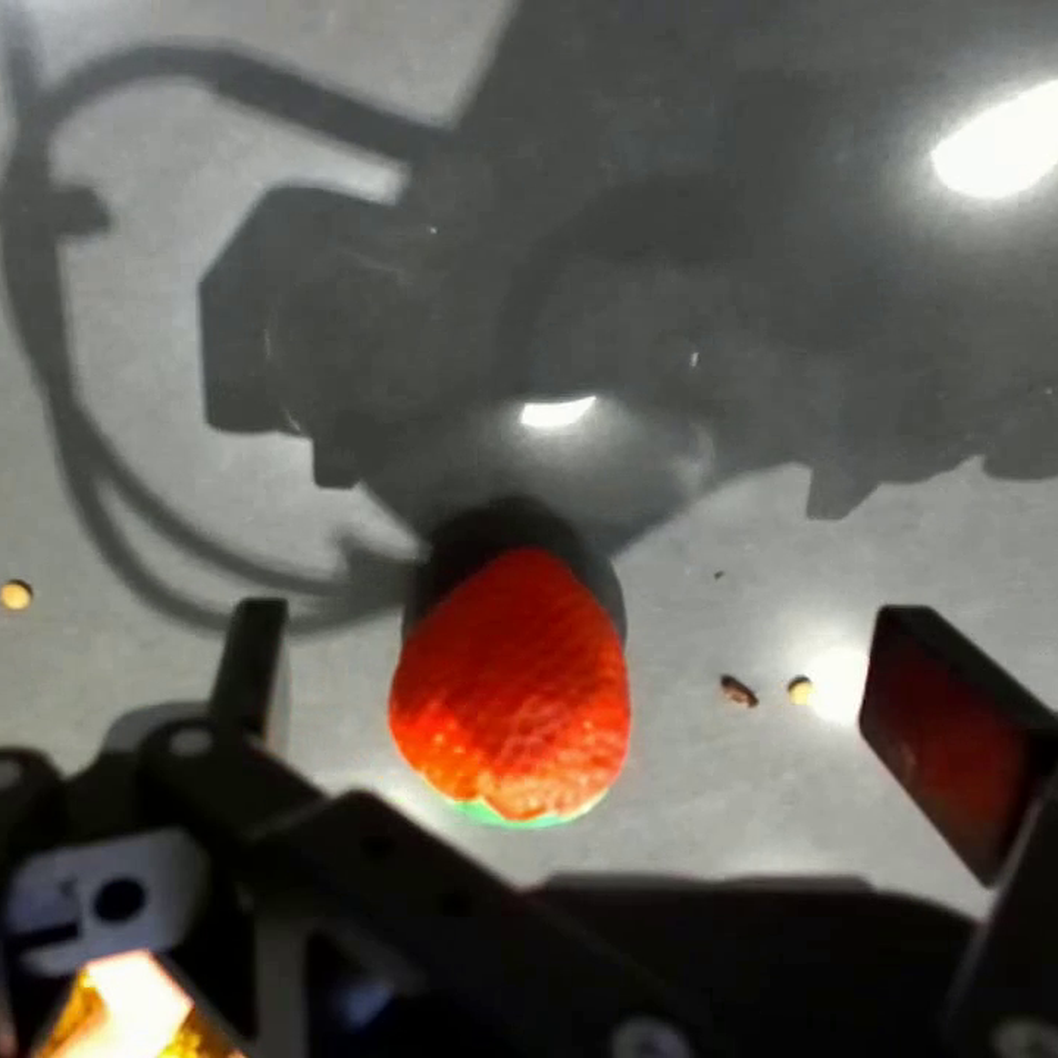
how wide the red strawberry at pixel 515,691 is? I need it in millimeters. Leave out the unit.
Answer:
45
